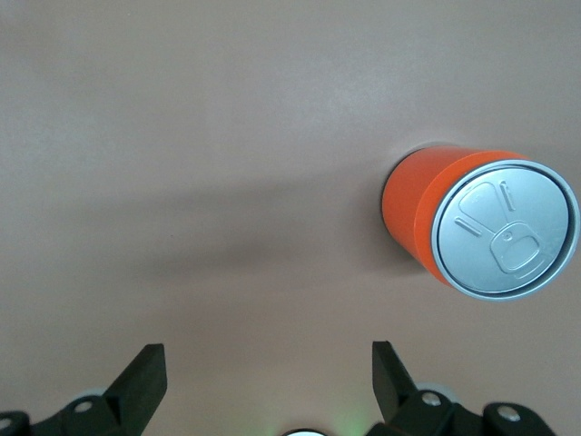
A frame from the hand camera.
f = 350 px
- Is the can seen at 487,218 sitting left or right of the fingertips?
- Right
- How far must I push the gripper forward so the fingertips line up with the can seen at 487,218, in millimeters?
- 226 mm
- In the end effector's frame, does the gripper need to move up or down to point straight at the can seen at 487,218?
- Up
